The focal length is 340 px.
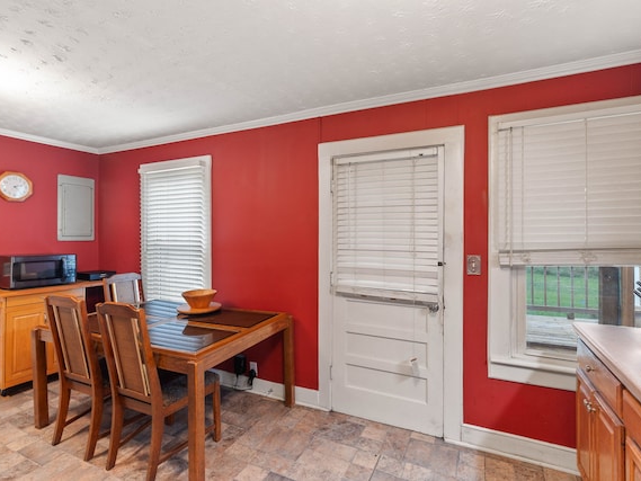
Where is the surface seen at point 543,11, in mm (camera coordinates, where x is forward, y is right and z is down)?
(1566, 1023, -1051)

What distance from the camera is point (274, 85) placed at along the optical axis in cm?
232

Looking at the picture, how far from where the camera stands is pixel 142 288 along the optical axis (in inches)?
144

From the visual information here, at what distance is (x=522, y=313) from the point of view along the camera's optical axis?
228 cm

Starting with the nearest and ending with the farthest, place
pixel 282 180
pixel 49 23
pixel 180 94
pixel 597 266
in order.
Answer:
pixel 49 23 < pixel 597 266 < pixel 180 94 < pixel 282 180

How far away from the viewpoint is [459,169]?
2.33 metres

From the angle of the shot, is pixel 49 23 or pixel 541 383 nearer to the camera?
pixel 49 23

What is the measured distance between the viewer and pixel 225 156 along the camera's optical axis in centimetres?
323

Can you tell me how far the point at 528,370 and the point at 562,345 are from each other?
0.96 feet

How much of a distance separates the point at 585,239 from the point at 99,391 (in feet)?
10.4

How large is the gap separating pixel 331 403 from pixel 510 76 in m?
2.71

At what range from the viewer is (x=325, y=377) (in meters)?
2.78

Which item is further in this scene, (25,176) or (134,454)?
(25,176)

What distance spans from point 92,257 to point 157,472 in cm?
287

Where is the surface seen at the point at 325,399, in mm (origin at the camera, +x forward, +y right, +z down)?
(2782, 34, 1314)

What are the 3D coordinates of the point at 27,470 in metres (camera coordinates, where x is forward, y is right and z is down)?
(2.02, -1.79, 1.40)

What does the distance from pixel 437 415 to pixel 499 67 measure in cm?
234

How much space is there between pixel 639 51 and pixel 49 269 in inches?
188

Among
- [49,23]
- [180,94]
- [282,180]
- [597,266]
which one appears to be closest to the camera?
[49,23]

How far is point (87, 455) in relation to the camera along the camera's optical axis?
2110mm

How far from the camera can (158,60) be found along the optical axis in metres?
1.96

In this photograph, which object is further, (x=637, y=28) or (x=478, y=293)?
(x=478, y=293)

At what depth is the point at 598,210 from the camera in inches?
78.8
